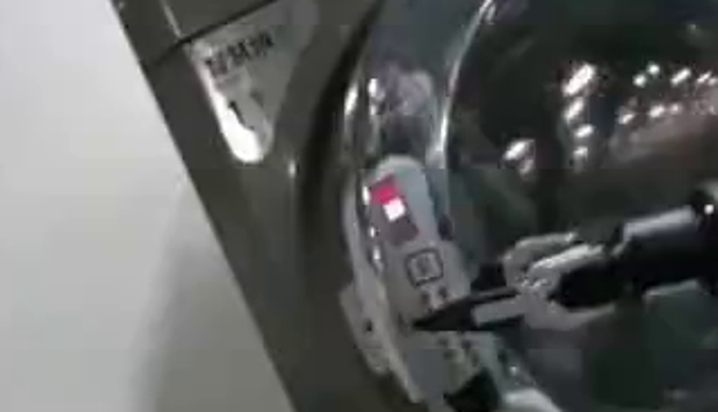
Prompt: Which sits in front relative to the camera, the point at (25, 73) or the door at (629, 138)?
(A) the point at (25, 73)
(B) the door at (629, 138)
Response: B

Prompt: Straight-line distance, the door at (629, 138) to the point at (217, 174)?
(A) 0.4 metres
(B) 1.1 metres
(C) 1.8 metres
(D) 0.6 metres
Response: A

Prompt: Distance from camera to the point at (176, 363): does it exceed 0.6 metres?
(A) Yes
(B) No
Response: A

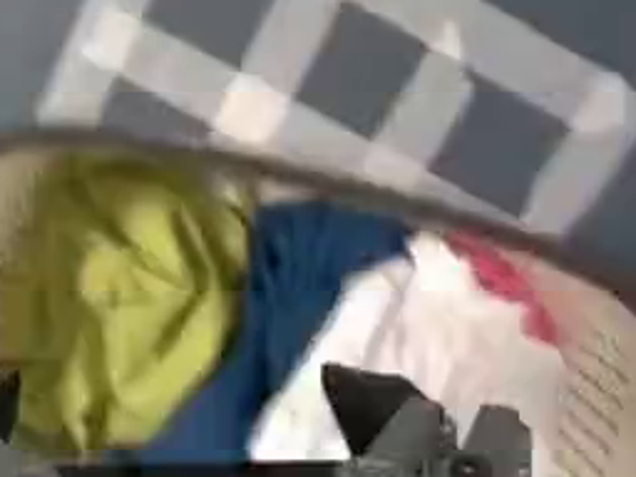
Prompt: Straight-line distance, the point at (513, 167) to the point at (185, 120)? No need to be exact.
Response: 0.2 metres

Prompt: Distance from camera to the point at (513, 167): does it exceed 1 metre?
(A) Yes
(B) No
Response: B

